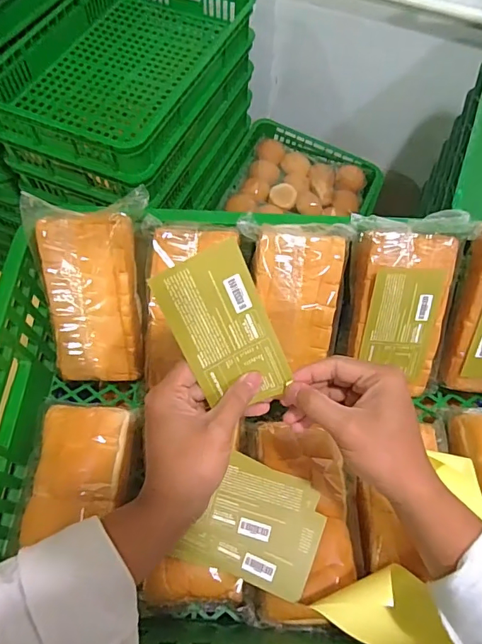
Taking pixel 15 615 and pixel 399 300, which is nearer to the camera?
pixel 15 615

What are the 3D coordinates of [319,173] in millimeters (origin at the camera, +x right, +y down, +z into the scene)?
(234, -439, 1361)

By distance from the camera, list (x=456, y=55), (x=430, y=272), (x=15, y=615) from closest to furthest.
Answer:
(x=15, y=615) < (x=430, y=272) < (x=456, y=55)

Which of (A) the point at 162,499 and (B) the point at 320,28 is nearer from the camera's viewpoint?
(A) the point at 162,499

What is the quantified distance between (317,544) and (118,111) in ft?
3.307

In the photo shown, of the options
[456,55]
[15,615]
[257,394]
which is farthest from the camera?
[456,55]

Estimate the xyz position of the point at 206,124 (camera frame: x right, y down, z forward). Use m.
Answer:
(-0.083, -0.479, 1.112)

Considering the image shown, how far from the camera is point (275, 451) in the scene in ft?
1.522

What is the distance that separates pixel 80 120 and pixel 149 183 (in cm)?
23.9

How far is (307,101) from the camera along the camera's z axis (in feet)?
5.000

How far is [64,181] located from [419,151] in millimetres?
1079

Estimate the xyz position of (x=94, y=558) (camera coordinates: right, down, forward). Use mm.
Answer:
(-98, 158, 301)

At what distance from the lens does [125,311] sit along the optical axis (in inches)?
19.51

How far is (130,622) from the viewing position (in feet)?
0.988

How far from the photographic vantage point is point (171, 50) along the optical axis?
3.796 ft

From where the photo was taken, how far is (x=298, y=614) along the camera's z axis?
15.74 inches

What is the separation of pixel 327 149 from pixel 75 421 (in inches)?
47.80

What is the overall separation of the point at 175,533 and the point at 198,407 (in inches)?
3.73

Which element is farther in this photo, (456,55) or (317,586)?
(456,55)

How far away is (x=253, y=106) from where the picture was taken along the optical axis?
5.164 feet

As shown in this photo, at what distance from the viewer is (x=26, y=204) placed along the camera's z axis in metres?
0.460

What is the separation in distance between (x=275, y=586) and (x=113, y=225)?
0.367 m

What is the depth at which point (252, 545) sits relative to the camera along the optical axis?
40.5 centimetres
